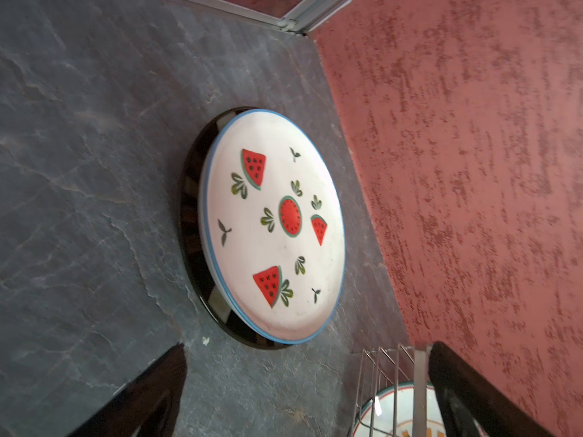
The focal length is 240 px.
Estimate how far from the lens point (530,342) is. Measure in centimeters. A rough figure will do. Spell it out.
forty-five centimetres

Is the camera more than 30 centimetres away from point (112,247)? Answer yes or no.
no

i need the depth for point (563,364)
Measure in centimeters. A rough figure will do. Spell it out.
forty-four centimetres

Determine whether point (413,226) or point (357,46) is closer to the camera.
point (357,46)

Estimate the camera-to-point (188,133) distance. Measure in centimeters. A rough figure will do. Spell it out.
twenty-two centimetres

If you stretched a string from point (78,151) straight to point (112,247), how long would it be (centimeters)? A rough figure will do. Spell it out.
six centimetres

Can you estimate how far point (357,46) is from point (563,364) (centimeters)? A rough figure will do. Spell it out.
sixty-eight centimetres

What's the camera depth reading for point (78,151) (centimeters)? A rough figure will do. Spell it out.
sixteen centimetres

